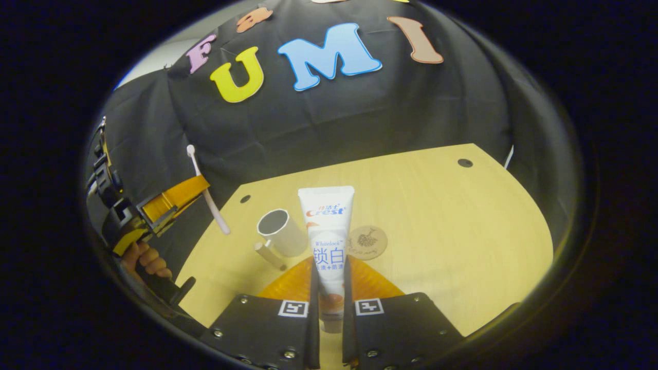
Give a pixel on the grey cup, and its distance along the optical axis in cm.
(281, 232), 29 cm
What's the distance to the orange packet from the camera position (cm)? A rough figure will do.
Not in the image.
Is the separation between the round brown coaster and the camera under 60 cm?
Yes.
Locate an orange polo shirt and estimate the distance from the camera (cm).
No orange polo shirt visible.
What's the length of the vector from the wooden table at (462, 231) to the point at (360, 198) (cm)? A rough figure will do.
29
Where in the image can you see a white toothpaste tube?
(327, 226)
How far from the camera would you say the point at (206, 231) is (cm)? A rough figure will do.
54
